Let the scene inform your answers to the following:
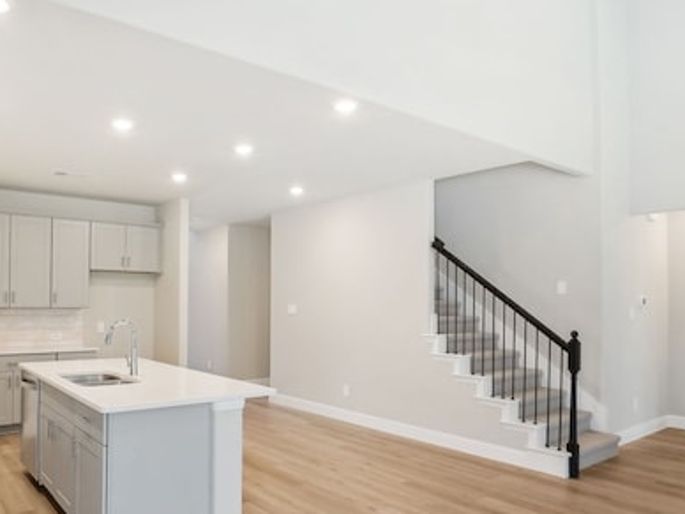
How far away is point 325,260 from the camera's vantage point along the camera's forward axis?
21.4ft

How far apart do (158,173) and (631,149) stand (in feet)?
15.1

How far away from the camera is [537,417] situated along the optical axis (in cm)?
504

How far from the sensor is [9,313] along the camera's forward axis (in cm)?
534

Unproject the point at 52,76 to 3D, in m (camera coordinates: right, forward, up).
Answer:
(-1.56, 2.79, 0.97)

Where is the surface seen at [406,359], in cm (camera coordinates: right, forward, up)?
(62, 557, -104)

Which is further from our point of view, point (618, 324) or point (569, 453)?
point (618, 324)

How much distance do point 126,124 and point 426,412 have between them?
3.75 meters

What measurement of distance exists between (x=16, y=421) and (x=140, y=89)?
3.84 m

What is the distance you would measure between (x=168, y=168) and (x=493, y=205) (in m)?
3.41

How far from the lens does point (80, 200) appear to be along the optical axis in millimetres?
5942

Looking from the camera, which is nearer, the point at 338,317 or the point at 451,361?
the point at 451,361

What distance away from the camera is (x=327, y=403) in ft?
20.7

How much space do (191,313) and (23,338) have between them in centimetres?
332

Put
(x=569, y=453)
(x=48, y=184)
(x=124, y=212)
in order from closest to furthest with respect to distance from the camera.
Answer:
(x=569, y=453) → (x=48, y=184) → (x=124, y=212)

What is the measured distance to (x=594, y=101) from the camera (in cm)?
549

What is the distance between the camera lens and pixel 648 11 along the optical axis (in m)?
6.00

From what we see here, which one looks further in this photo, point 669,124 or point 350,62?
point 669,124

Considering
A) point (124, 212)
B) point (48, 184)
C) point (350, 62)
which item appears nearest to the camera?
point (350, 62)

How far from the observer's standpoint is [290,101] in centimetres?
328

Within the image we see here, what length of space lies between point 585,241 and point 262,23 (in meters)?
3.82

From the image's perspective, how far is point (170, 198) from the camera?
20.2 ft

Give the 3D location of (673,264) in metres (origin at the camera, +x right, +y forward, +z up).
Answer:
(3.55, 6.58, -0.11)
